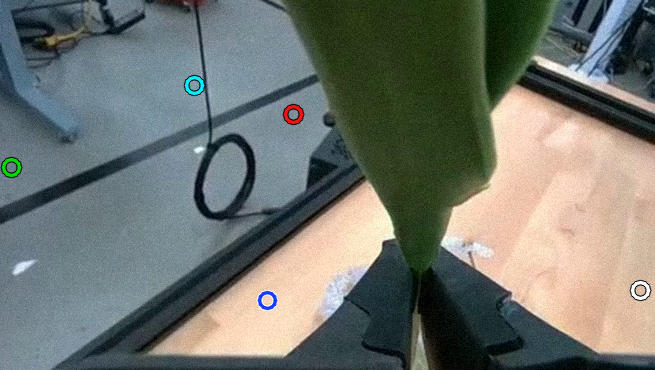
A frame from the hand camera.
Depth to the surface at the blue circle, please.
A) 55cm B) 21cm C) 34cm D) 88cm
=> C) 34cm
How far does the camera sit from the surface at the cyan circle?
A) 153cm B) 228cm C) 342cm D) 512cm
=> B) 228cm
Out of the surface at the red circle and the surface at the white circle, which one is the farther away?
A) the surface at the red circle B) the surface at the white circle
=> A) the surface at the red circle
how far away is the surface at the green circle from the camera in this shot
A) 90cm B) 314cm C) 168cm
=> C) 168cm
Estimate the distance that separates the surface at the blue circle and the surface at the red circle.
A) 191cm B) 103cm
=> A) 191cm
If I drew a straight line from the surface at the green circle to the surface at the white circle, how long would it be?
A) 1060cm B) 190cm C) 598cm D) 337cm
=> B) 190cm
